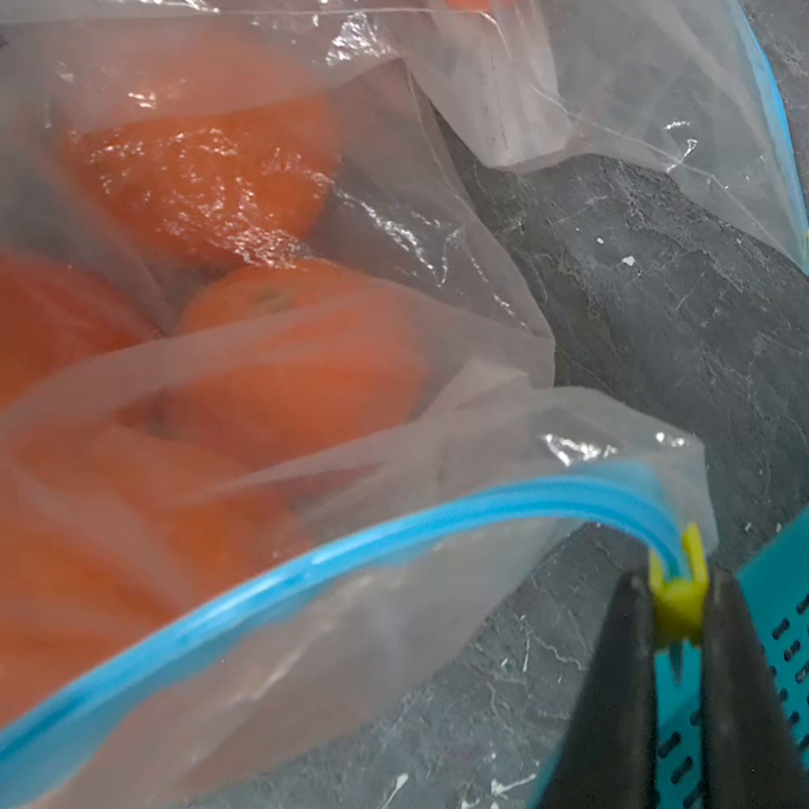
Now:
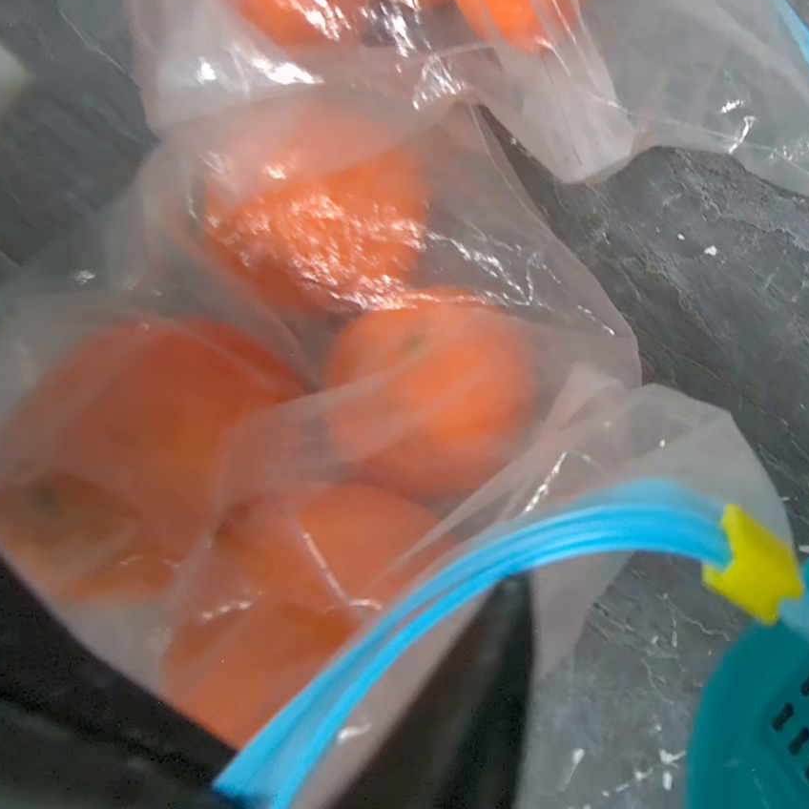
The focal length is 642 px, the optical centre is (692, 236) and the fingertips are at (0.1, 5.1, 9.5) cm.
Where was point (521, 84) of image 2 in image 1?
[455, 48]
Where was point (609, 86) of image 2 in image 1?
[552, 79]
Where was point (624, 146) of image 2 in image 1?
[557, 142]
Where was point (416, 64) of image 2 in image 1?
[336, 14]
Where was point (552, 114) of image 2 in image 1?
[484, 86]
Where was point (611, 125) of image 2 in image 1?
[546, 117]
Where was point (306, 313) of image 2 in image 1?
[175, 258]
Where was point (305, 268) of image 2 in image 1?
[181, 207]
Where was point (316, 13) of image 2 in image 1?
out of view
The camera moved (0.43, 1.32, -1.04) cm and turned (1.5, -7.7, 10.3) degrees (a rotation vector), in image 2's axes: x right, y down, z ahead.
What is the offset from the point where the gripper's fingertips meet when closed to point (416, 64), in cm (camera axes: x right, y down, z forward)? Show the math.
Match in image 1: (336, 14)
Lens distortion: small, but non-square pixels can throw off triangulation
Depth ≈ 27.8 cm
Right of the camera ≈ -11.9 cm
Down from the camera ≈ -7.0 cm
From the fingertips = (right, down, depth) − fingertips = (-11.9, -7.0, 27.8) − (0.1, 5.1, 9.5) = (-12.0, -12.1, 18.3) cm
Between the fingers? no
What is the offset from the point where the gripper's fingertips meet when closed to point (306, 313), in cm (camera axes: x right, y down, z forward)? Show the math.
Match in image 1: (175, 258)
Lens distortion: small, but non-square pixels can throw off triangulation
Depth ≈ 23.1 cm
Right of the camera ≈ -13.8 cm
Down from the camera ≈ 2.6 cm
From the fingertips = (right, down, depth) − fingertips = (-13.8, 2.6, 23.1) − (0.1, 5.1, 9.5) = (-13.9, -2.5, 13.6) cm
Between the fingers? no
